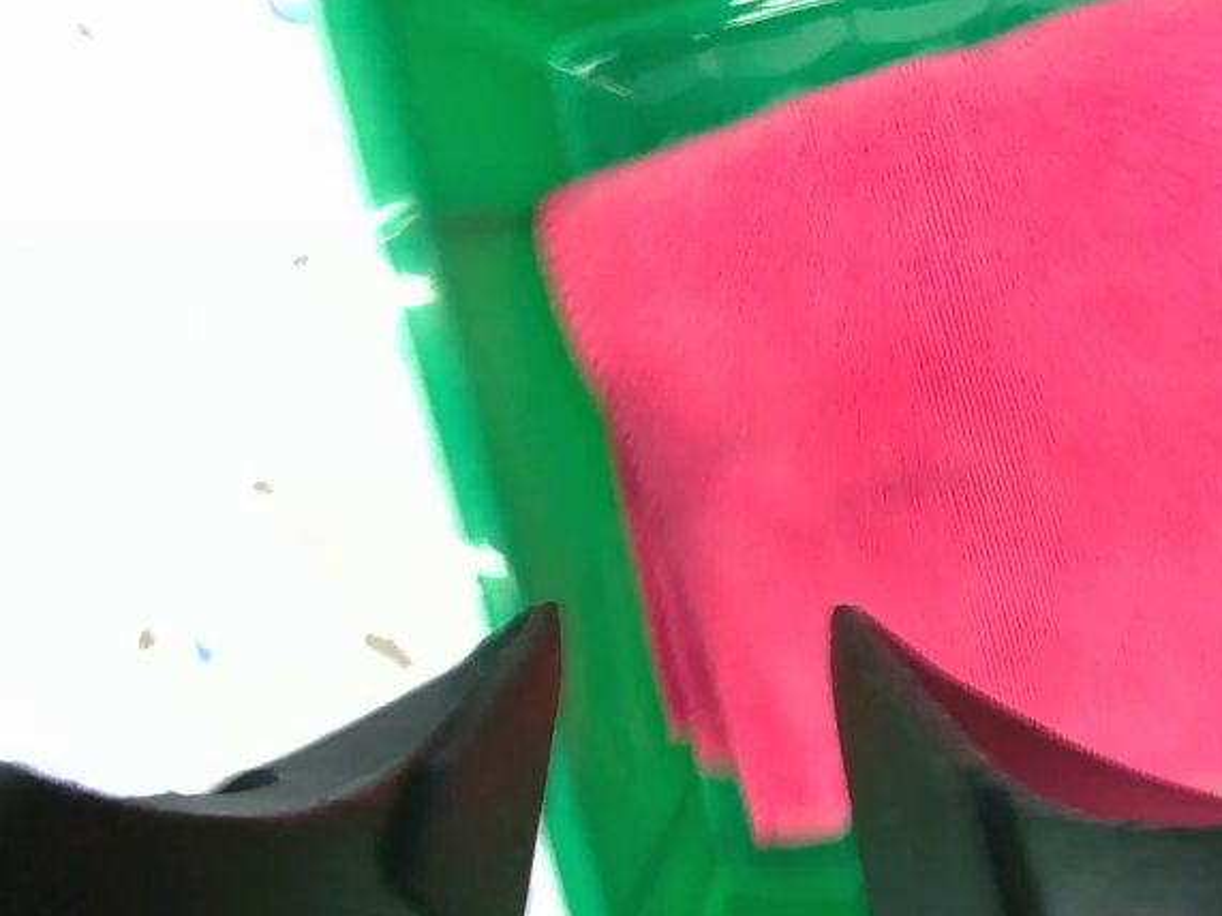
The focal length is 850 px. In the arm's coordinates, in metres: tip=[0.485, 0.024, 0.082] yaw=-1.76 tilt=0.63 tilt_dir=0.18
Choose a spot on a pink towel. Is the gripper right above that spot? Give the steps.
Pink towel: at (972, 345)
Going straight down, the gripper lands at: (752, 540)
Offset right in the image ≈ 0.045 m
Offset up in the image ≈ 0.045 m
Image right, in the arm's axes = (cos(yaw), sin(yaw)) = (cos(-1.76), sin(-1.76)) = (-0.188, -0.982)
Image up, in the arm's axes = (-sin(yaw), cos(yaw)) = (0.982, -0.188)
Move = offset right · image right + offset up · image up = 0.045 · (-0.188, -0.982) + 0.045 · (0.982, -0.188) = (0.036, -0.053) m
Goal = tip + move = (0.485, 0.024) + (0.036, -0.053) = (0.521, -0.029) m
Distance to move = √(0.036² + (-0.053)²) = 0.064 m
Lined up (within 0.02 m)? 0.064 ≥ 0.02, so no
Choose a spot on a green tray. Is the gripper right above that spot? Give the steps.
Green tray: at (482, 103)
Going straight down, the gripper lands at: (752, 540)
Offset right in the image ≈ -0.046 m
Offset up in the image ≈ 0.090 m
Image right, in the arm's axes = (cos(yaw), sin(yaw)) = (cos(-1.76), sin(-1.76)) = (-0.188, -0.982)
Image up, in the arm's axes = (-sin(yaw), cos(yaw)) = (0.982, -0.188)
Move = offset right · image right + offset up · image up = -0.046 · (-0.188, -0.982) + 0.090 · (0.982, -0.188) = (0.097, 0.028) m
Goal = tip + move = (0.485, 0.024) + (0.097, 0.028) = (0.582, 0.052) m
Distance to move = √(0.097² + 0.028²) = 0.101 m
Lined up (within 0.02 m)? 0.101 ≥ 0.02, so no
